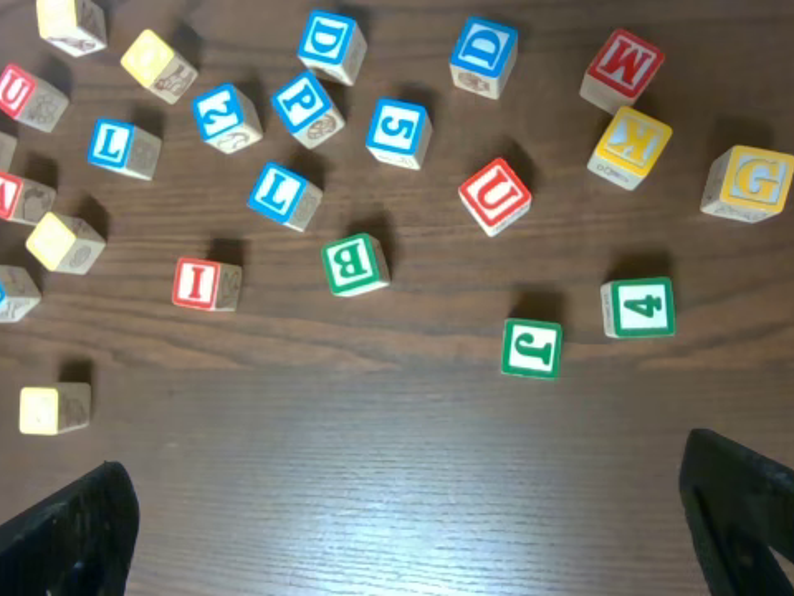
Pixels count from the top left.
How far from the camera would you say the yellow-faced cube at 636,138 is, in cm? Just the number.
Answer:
28.4
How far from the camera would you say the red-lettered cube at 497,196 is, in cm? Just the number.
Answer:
29.7
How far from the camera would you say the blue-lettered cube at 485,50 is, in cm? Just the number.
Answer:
30.1
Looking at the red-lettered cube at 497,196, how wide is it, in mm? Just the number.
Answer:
31
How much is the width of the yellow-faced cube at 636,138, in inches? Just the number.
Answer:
1.2
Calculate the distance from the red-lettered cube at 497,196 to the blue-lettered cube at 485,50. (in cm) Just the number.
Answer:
8.3
